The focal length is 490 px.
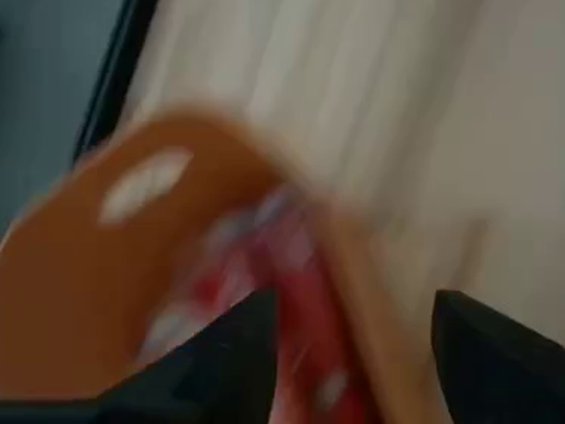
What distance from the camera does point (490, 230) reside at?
0.251m

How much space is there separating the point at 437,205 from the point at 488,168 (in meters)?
0.034

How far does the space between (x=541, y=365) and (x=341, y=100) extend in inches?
10.54

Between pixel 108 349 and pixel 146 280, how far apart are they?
0.145ft

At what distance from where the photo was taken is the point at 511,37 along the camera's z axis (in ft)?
0.870

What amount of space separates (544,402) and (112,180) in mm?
227

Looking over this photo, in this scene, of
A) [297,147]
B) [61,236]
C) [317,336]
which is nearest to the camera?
[317,336]

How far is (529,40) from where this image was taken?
0.851 feet

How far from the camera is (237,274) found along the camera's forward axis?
24.4 cm

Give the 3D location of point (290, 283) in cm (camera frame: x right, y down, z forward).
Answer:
(0.4, 3.4, 22.8)

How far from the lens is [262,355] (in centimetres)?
8.5

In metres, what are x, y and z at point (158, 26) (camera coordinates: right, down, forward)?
(-0.104, -0.157, 0.428)

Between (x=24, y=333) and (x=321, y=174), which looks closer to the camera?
(x=24, y=333)

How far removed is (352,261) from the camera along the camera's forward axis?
222 millimetres

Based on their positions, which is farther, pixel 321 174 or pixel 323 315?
pixel 321 174

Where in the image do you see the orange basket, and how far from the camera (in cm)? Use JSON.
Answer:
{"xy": [58, 300], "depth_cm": 27.4}

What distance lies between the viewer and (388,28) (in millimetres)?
309

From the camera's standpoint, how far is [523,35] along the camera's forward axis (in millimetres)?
262
